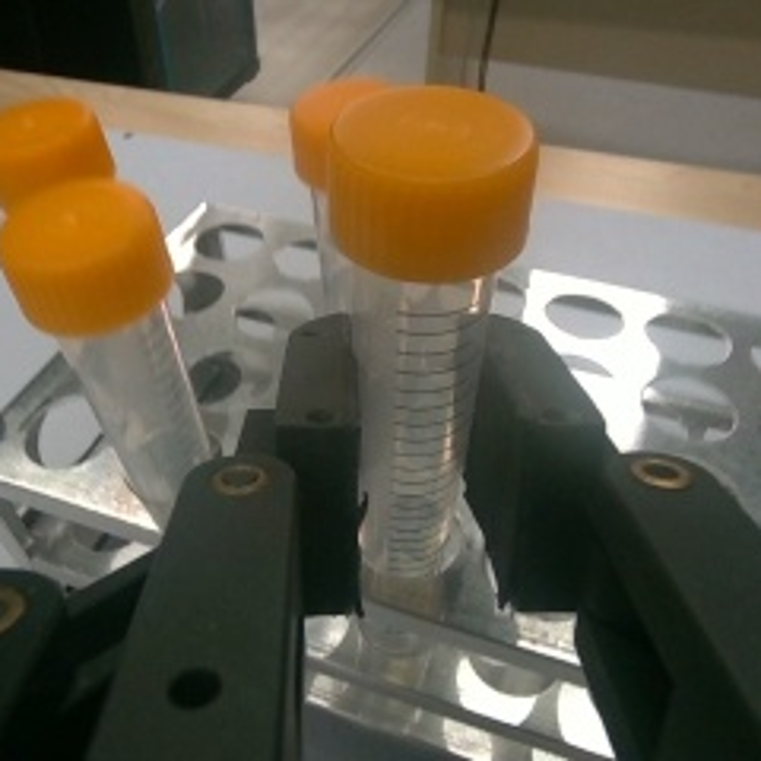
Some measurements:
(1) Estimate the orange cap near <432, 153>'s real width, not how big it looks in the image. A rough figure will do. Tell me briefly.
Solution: Around 2 centimeters across.
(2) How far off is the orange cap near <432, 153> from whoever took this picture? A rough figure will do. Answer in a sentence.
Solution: Its depth is about 6 centimeters.
